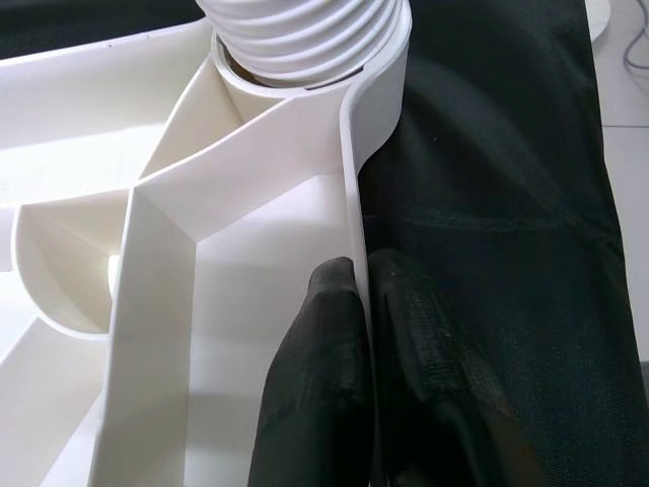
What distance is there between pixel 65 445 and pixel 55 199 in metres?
0.078

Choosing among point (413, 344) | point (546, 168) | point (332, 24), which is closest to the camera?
point (413, 344)

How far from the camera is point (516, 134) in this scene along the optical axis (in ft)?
0.455

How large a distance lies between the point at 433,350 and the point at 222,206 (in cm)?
10.2

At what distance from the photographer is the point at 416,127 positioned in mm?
146

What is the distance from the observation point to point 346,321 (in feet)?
0.220

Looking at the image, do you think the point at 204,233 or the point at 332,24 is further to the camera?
the point at 204,233

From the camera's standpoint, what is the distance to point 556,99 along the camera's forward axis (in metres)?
0.144

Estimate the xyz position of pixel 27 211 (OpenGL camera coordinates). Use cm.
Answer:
(-10.0, 1.1, -13.6)

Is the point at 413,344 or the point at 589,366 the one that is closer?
the point at 413,344

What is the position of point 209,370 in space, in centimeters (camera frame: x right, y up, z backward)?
(-3.7, -3.9, -12.7)

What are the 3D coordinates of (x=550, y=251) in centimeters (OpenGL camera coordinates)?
(6.4, -0.2, -11.9)

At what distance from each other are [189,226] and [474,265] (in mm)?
95

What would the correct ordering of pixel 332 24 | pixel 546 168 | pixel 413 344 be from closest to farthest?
pixel 413 344 → pixel 332 24 → pixel 546 168

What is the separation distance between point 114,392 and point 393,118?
11.3 centimetres

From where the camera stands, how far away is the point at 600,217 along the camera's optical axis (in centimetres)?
12.4

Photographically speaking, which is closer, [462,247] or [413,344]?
[413,344]

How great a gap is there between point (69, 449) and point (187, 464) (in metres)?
0.041

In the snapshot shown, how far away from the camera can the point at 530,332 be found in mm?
110

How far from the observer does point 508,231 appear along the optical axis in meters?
0.124

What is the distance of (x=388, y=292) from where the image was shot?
0.073 m

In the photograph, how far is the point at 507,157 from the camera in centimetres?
13.4

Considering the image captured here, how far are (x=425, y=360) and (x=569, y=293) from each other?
7.6cm
